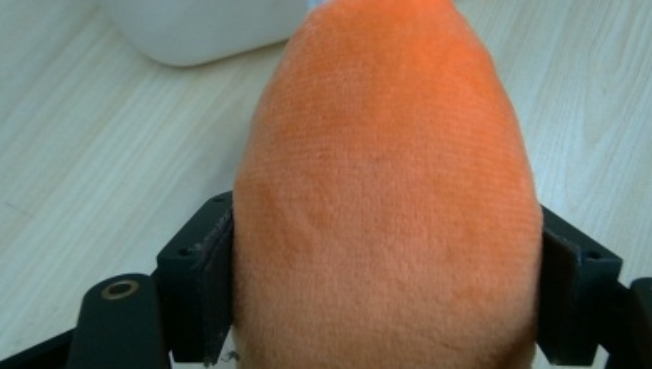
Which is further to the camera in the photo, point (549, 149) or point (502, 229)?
point (549, 149)

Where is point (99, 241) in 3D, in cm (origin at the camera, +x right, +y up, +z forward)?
(-11.6, -2.9, 18.8)

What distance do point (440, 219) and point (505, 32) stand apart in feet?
0.683

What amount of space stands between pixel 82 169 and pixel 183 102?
0.064 m

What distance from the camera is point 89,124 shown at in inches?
8.16

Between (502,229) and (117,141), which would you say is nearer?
(502,229)

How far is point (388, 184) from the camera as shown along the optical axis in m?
0.068

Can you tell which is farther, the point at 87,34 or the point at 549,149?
the point at 87,34

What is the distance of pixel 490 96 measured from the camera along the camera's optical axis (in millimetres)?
75

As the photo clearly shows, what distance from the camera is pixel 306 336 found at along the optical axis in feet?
0.219

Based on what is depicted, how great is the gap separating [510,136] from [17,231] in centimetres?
23.2

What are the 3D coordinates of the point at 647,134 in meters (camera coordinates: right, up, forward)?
(0.186, 0.029, 0.203)

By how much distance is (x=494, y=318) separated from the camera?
0.064 metres

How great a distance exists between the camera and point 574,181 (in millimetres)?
196

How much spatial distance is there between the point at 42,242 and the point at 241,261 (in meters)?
0.169

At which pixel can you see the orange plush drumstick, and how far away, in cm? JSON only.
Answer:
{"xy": [383, 197], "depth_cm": 6.7}

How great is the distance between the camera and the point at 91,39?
0.733 ft

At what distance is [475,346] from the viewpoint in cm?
6.4
